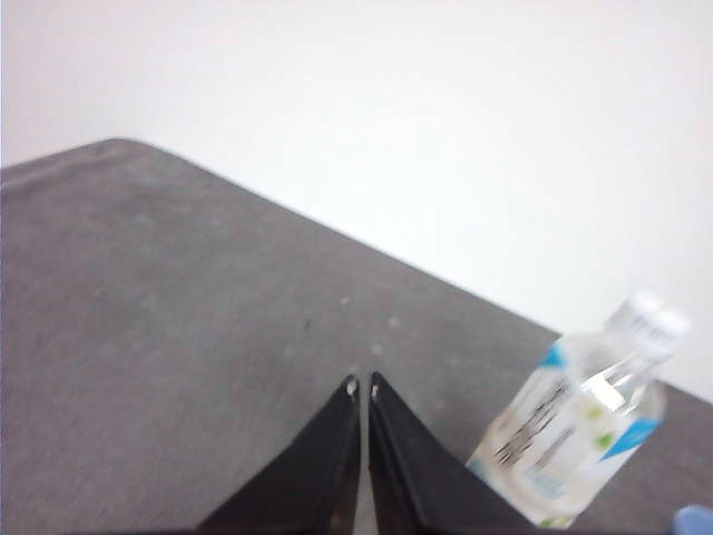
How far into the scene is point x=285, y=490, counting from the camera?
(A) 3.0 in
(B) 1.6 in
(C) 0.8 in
A
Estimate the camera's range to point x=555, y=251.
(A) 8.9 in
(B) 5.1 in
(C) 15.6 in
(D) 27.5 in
D
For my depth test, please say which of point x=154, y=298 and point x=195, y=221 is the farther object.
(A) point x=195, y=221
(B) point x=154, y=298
A
